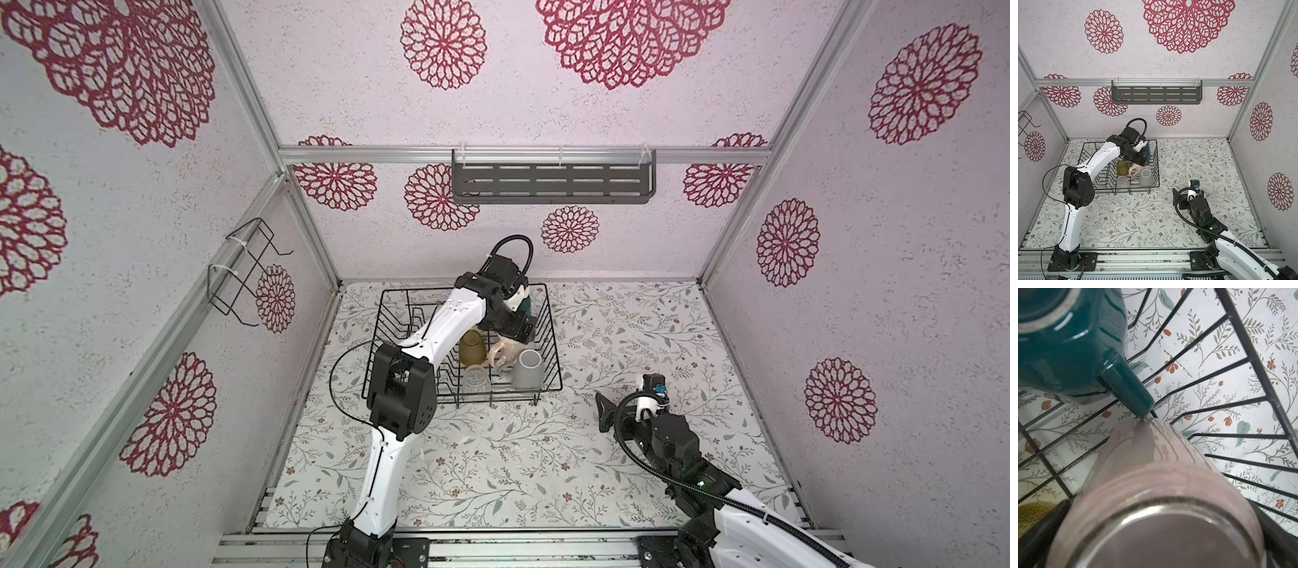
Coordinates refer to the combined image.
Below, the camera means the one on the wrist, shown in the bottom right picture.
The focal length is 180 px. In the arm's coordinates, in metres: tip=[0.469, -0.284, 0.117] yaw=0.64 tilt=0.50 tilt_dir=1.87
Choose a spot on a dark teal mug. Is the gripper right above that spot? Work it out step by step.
Dark teal mug: at (1044, 357)
Where the gripper would land: (1138, 456)
Gap right in the image ≈ -0.046 m
Gap up in the image ≈ 0.069 m
Image right, in the arm's axes = (cos(yaw), sin(yaw)) = (cos(0.64), sin(0.64)) = (0.802, 0.597)
Image up, in the arm's axes = (-sin(yaw), cos(yaw)) = (-0.597, 0.802)
Move = gap right × image right + gap up × image up = -0.046 × (0.802, 0.597) + 0.069 × (-0.597, 0.802) = (-0.078, 0.028) m
New position = tip + move = (0.469, -0.284) + (-0.078, 0.028) = (0.391, -0.256) m
Distance to move = √((-0.078)² + 0.028²) = 0.083 m
Lined up (within 0.02 m)? 0.083 ≥ 0.02, so no
